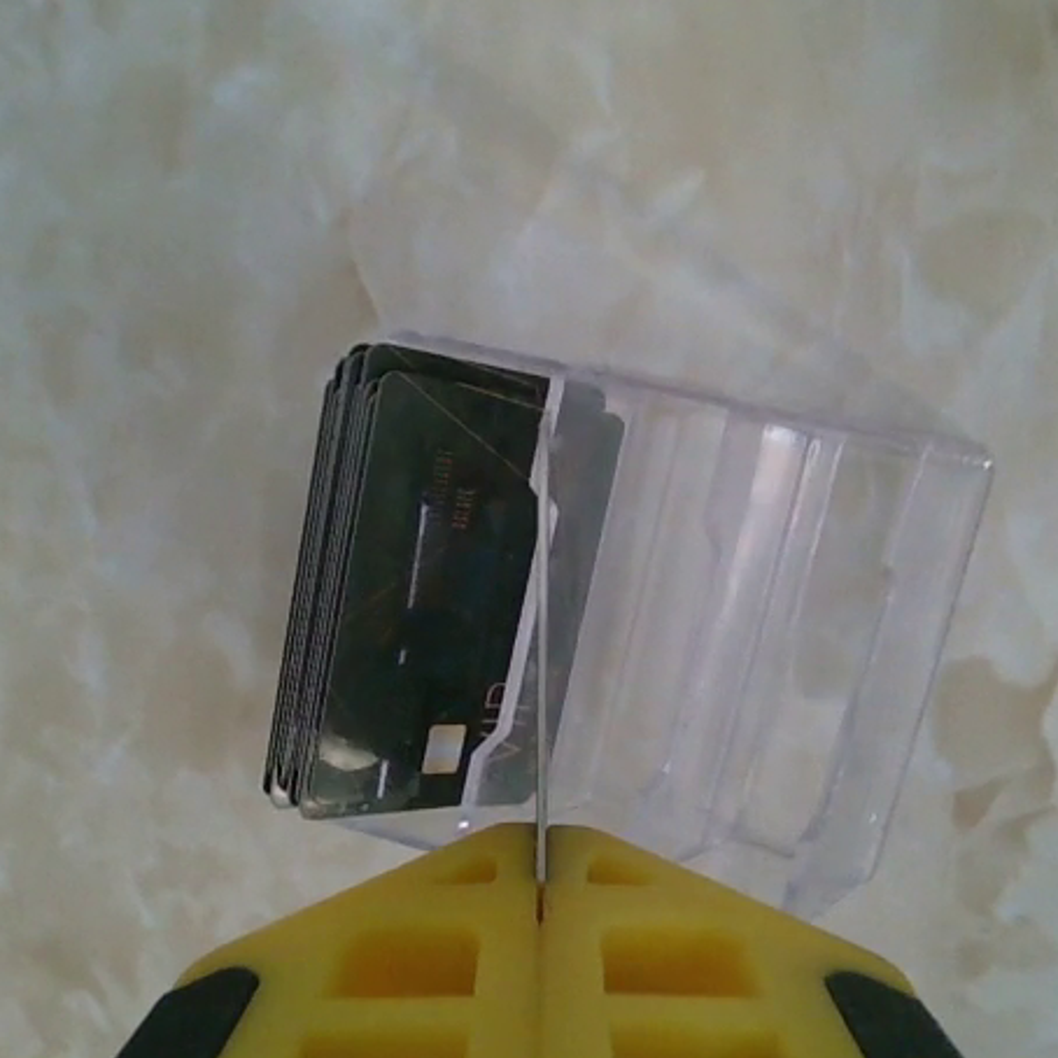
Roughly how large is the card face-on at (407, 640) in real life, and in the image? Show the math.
Real size ≈ 9.2 cm
Edges: (380, 813), (452, 359)
Apparent size = sqrt((452 - 380)^2 + (813 - 359)^2) = 460 px
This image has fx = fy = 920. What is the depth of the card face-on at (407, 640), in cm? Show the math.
Depth = focal length * real size / apparent size = 920 * 9.2 / 460 = 18.4 cm
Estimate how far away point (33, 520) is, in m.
0.29
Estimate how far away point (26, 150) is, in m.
0.28
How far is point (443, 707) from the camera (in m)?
0.19
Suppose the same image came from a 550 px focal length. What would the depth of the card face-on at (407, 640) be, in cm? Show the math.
Depth = focal length * real size / apparent size = 550 * 9.2 / 460 = 11.0 cm
